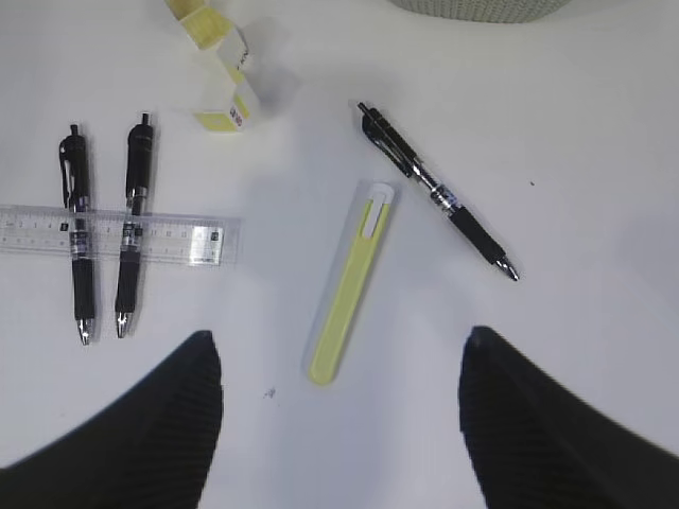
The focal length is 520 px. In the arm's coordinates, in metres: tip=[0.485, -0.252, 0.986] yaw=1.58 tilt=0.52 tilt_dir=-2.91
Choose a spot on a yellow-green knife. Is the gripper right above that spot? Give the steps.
Yellow-green knife: pixel (350, 280)
Going straight down, the gripper lands at: (371, 300)
Gap right in the picture ≈ -0.013 m
Gap up in the picture ≈ 0.012 m
Picture right, in the arm's axes = (cos(yaw), sin(yaw)) = (cos(1.58), sin(1.58)) = (-0.009, 1.000)
Picture up, in the arm's axes = (-sin(yaw), cos(yaw)) = (-1.000, -0.009)
Move = gap right · picture right + gap up · picture up = -0.013 · (-0.009, 1.000) + 0.012 · (-1.000, -0.009) = (-0.012, -0.013) m
Goal = tip + move = (0.485, -0.252) + (-0.012, -0.013) = (0.473, -0.265) m
Length of the move = √((-0.012)² + (-0.013)²) = 0.018 m
Lined up (within 0.02 m)? 0.018 < 0.02, so yes
